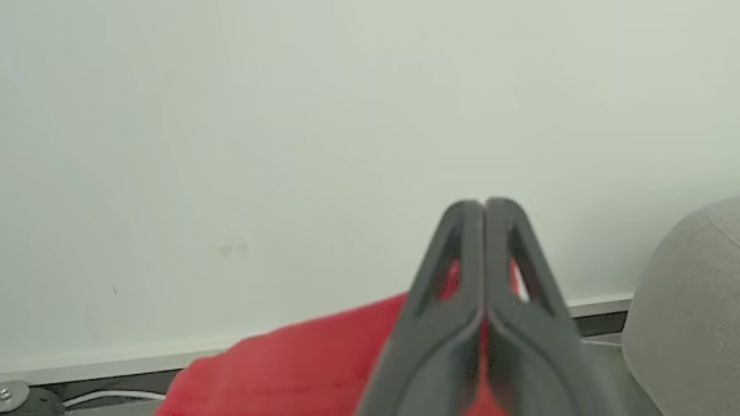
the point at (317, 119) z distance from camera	0.636m.
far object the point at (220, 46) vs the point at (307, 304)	The point at (307, 304).
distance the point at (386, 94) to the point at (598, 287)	0.414m.
